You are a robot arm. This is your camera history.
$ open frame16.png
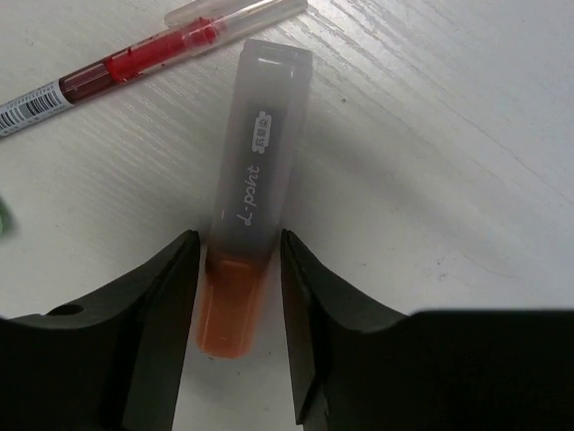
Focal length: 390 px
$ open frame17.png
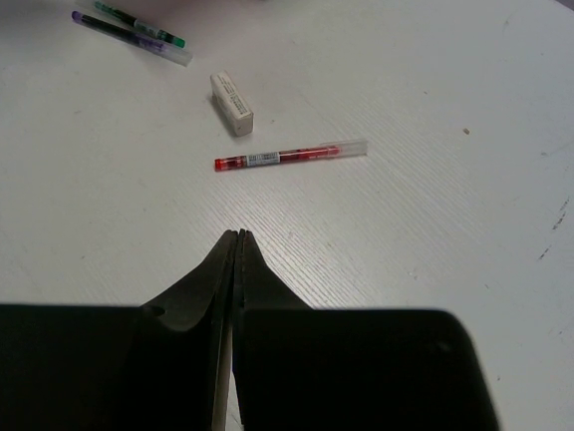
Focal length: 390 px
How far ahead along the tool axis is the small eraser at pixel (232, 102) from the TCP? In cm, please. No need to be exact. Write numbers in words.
Twenty centimetres.
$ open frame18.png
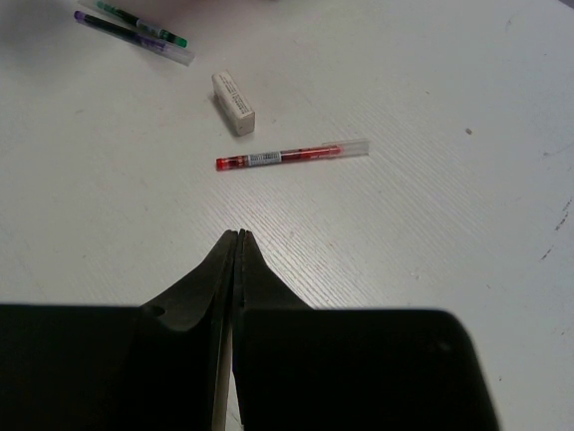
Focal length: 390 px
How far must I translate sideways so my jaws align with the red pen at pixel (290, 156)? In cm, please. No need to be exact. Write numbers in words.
Right four centimetres.
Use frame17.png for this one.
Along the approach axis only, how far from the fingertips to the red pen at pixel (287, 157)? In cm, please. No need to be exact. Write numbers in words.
Seventeen centimetres.
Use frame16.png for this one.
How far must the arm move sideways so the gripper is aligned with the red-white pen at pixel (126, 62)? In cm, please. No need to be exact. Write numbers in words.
Left four centimetres.
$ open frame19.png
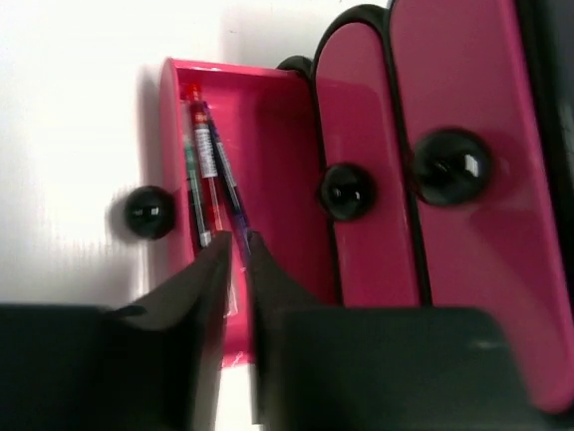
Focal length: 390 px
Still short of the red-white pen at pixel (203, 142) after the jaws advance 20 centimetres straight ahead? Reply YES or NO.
NO.
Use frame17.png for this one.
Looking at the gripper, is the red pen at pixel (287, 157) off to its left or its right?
Right.
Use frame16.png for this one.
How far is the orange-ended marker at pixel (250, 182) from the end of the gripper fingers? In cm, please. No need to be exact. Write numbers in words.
Three centimetres.
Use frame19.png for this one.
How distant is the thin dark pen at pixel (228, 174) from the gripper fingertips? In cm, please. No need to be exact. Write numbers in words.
Eleven centimetres.
